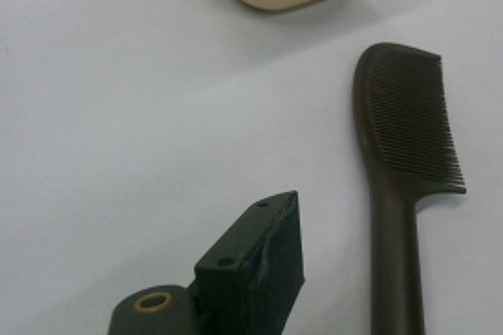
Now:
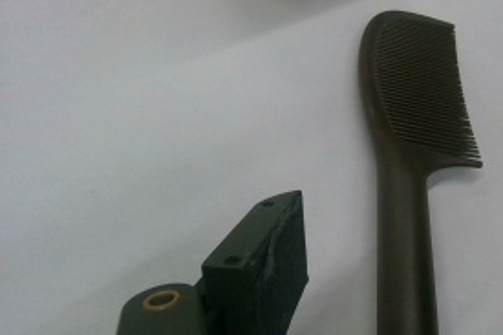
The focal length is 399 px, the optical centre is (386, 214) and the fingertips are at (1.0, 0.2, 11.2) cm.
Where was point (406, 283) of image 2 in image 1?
[397, 303]
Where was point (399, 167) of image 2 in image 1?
[390, 194]
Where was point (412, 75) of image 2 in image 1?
[403, 106]
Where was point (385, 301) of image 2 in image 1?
[377, 319]
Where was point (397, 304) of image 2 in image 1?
[389, 323]
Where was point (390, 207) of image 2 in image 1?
[382, 232]
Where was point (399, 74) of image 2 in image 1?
[391, 105]
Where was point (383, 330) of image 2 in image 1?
out of view
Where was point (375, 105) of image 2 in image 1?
[368, 134]
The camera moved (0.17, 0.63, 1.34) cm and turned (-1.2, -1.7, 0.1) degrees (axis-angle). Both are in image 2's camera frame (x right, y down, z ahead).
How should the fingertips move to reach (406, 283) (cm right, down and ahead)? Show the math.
In image 1: (397, 303)
Lens distortion: small, but there's too little parallax to triangulate reliably
Depth by eye: about 12.7 cm
Right of the camera = (x - centre x) * depth / focal length = (406 - 386) * 12.7 / 399 = 0.6 cm
Down from the camera = (y - centre y) * depth / focal length = (283 - 214) * 12.7 / 399 = 2.2 cm
From the fingertips = (right, down, depth) - fingertips = (0.6, 2.2, 12.7) - (1.0, 0.2, 11.2) = (-0.4, 2.0, 1.5) cm
Would closing now pinch that exact spot? no
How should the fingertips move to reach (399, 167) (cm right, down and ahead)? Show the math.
In image 1: (390, 194)
Lens distortion: small
With the camera's turn undone = (390, 194) rotated by (1.2, 1.7, -0.1) degrees = (402, 186)
Shift in y = 186 - 167 = 19 px
Pixels from centre = 186 - 214 = -28 px
Depth = (focal length * move down - pixels from centre * move ahead) / shift = (399 * 0.63 - (-28) * 1.34) / 19 = (251.37 - (-37.52)) / 19 = 288.89 / 19 = 15.2 cm
Right of the camera = (x - centre x) * depth / focal length = (399 - 386) * 15.2 / 399 = 0.5 cm
Down from the camera = (y - centre y) * depth / focal length = (167 - 214) * 15.2 / 399 = -1.8 cm
From the fingertips = (right, down, depth) - fingertips = (0.5, -1.8, 15.2) - (1.0, 0.2, 11.2) = (-0.5, -2.0, 4.0) cm
Would closing now pinch that exact spot? no
